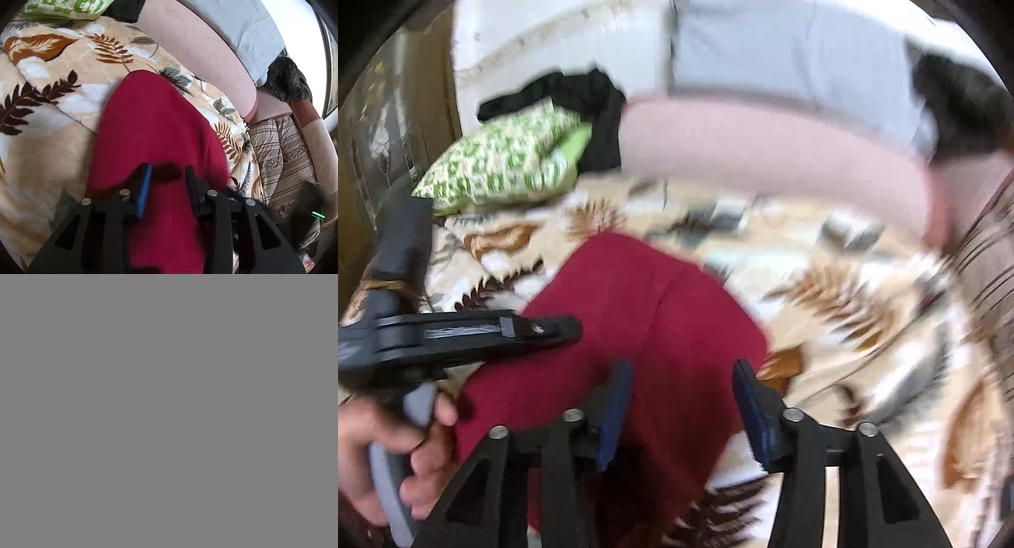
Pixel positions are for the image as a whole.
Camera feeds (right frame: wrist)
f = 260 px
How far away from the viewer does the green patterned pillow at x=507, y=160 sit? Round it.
34 centimetres
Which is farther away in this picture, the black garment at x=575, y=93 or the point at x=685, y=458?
the black garment at x=575, y=93
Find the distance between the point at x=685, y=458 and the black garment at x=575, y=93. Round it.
64 centimetres
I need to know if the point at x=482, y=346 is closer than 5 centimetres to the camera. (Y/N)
N
